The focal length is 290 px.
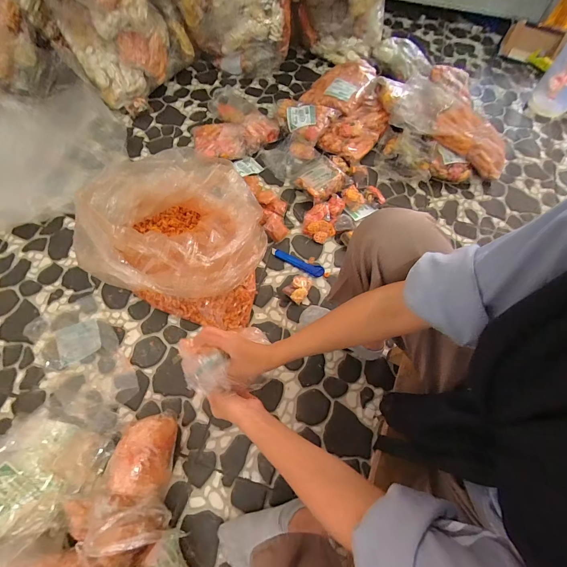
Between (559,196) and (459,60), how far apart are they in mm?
610

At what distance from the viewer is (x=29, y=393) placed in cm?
63.5

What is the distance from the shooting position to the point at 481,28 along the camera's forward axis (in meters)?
1.073

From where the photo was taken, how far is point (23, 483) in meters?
0.508

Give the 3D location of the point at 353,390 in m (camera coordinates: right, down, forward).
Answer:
(0.159, 0.241, 0.665)

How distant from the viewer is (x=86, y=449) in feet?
1.885

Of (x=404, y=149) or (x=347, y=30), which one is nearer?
(x=404, y=149)

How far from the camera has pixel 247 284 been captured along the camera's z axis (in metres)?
0.723

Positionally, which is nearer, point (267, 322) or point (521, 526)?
point (521, 526)

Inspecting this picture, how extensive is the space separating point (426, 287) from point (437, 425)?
0.619 ft

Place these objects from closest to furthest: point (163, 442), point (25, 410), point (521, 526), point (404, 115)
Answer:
point (521, 526) → point (163, 442) → point (25, 410) → point (404, 115)

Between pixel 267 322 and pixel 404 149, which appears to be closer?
pixel 267 322

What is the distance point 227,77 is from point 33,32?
591mm

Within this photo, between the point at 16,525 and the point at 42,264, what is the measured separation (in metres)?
0.557

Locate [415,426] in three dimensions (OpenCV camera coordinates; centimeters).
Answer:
(18.1, 19.6, 40.3)

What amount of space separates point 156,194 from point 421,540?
705 millimetres

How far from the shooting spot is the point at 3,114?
0.820m

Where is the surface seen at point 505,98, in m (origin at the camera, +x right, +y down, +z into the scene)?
(0.738, -0.613, 0.979)

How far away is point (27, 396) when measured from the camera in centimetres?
63.2

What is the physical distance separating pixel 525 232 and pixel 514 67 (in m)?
1.197

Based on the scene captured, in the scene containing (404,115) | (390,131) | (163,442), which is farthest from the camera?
(390,131)

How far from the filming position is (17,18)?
84.2 centimetres

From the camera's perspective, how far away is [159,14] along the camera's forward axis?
885mm
